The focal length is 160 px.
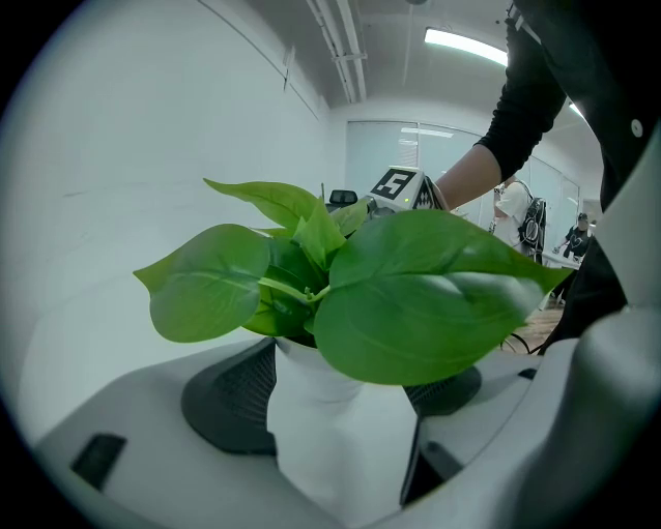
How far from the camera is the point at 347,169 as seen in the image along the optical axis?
2056 millimetres

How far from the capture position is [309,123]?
133.9cm

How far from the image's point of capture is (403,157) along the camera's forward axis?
5.989 feet

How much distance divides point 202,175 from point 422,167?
2.450 metres

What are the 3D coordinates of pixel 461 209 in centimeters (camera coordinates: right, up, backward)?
(189.1, 79.9, -180.4)

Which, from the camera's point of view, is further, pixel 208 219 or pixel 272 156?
pixel 272 156

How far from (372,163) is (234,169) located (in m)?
1.898

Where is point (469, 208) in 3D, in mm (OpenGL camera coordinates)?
(2029, 821, -1763)

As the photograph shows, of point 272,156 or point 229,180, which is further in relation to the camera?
point 272,156

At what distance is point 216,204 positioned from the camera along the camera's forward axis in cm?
67.3

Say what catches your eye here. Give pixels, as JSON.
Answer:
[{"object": "white pot", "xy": [325, 435]}]

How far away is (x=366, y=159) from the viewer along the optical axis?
195.7cm

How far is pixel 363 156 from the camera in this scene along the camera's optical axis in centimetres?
194.8

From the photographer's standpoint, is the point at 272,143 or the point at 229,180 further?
the point at 272,143

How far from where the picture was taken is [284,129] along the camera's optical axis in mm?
1019

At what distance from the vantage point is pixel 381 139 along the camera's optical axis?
1796 millimetres

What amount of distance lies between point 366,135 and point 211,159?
83.36 inches

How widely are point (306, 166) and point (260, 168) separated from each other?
72.7 centimetres
